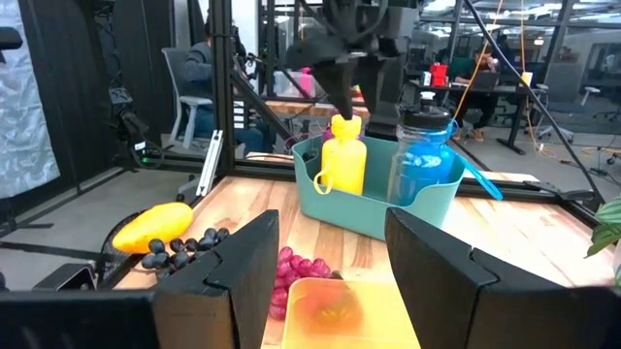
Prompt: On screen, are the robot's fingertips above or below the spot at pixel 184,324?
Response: In the picture, the robot's fingertips are above the spot at pixel 184,324.

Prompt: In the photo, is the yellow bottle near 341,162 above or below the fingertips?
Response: In the photo, the yellow bottle near 341,162 is above the fingertips.

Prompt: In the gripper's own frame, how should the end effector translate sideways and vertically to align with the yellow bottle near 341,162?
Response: Go 0.039 m to the right and 0.105 m down.

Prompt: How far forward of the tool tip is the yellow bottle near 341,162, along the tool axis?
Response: 0.376 m or so.

